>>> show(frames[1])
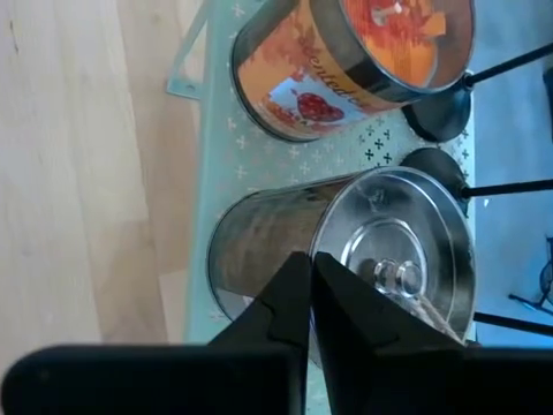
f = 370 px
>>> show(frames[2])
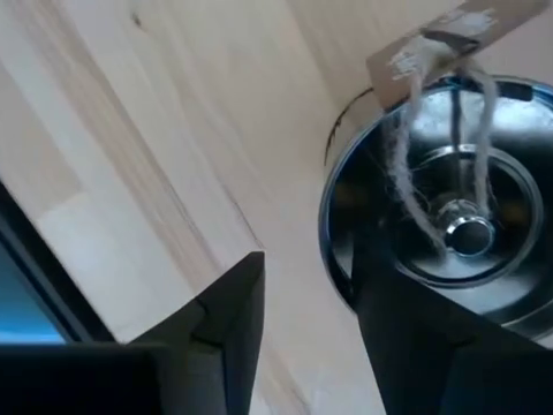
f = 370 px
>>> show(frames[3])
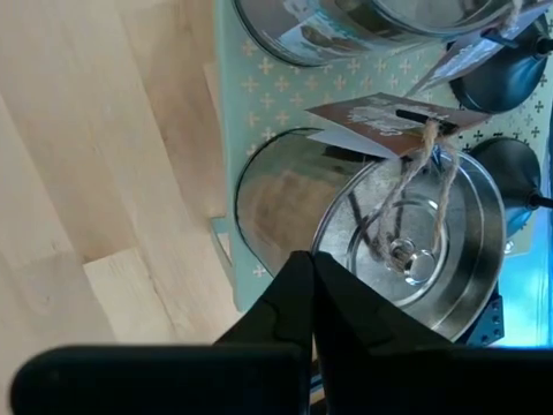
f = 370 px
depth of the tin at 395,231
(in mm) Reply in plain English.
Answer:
In this image, the depth of the tin at 395,231 is roughly 130 mm.
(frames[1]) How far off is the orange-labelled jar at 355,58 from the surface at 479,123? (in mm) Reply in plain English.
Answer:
distance from the surface at 479,123 to the orange-labelled jar at 355,58 is roughly 2063 mm
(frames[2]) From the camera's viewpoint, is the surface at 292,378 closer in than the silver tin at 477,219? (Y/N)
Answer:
N.
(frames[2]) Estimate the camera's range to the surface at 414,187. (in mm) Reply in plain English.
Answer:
The camera is separated from the surface at 414,187 by 99 mm.
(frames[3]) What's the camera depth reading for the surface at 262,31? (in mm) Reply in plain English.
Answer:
The distance between the camera and the surface at 262,31 comes out to 159 mm.
